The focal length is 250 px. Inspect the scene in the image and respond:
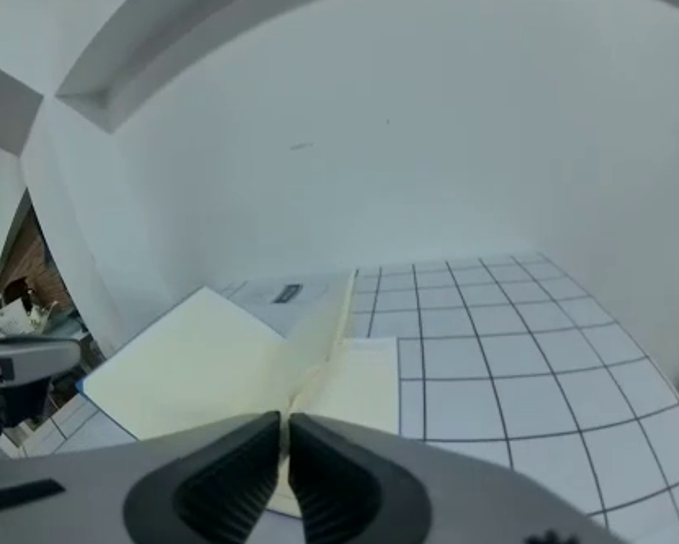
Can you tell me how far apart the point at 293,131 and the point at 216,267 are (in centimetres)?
41.0

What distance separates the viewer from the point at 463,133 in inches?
16.27

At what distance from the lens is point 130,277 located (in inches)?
22.07

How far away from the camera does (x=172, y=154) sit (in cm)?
51.3

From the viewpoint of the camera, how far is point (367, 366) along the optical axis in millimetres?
259

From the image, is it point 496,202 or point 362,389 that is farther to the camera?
point 496,202

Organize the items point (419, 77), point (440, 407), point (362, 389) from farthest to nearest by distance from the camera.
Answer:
point (419, 77), point (362, 389), point (440, 407)

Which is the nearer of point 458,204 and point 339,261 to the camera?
point 458,204

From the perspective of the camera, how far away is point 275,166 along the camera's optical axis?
0.49 meters

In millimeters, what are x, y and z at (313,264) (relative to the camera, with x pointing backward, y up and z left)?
(-573, 18, 60)

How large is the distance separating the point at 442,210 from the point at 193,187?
0.58m

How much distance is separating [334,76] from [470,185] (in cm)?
32.4

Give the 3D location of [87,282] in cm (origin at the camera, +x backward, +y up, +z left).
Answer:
(-51.2, -1.9, 76.4)

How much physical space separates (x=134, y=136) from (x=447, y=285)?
85.5 cm

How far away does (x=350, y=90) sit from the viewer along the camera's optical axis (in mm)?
415

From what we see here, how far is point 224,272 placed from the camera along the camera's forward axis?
2.070 ft

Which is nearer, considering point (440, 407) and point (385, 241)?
point (440, 407)

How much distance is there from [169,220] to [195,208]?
116 mm

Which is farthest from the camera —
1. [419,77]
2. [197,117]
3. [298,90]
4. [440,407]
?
[197,117]

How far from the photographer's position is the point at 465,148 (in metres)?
0.42

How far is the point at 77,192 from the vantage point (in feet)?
1.36

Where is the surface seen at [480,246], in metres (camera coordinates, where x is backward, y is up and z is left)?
(-0.488, 0.053, -0.288)

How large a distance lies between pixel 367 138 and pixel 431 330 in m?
0.36
